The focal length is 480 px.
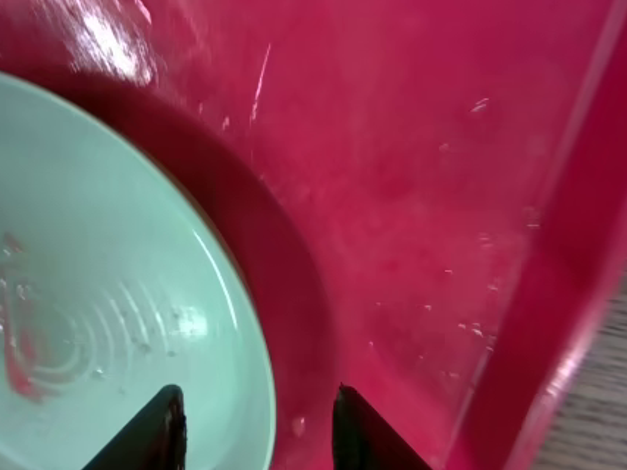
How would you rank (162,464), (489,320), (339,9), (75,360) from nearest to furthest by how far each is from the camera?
1. (162,464)
2. (339,9)
3. (489,320)
4. (75,360)

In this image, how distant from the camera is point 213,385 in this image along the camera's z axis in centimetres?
15.5

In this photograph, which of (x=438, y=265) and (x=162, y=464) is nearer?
(x=162, y=464)

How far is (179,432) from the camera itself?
3.45 inches

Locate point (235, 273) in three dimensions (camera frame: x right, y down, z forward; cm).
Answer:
(-2.2, 1.1, 13.4)

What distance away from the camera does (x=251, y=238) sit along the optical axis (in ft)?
0.459

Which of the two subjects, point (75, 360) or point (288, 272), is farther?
point (75, 360)

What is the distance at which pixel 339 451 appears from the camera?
8.7 cm

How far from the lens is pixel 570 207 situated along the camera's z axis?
0.123 meters

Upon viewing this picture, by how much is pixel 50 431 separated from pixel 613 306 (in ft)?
0.646

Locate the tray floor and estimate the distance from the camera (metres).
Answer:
[439,162], 0.125 metres

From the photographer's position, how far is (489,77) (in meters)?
0.117

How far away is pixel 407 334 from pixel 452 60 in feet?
0.246

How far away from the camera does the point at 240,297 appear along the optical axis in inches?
5.40

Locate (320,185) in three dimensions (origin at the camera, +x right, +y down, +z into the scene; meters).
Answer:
(0.002, -0.013, 0.131)

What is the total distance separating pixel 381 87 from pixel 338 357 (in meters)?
0.080

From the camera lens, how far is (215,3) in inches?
4.69

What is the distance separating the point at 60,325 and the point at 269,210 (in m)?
0.087
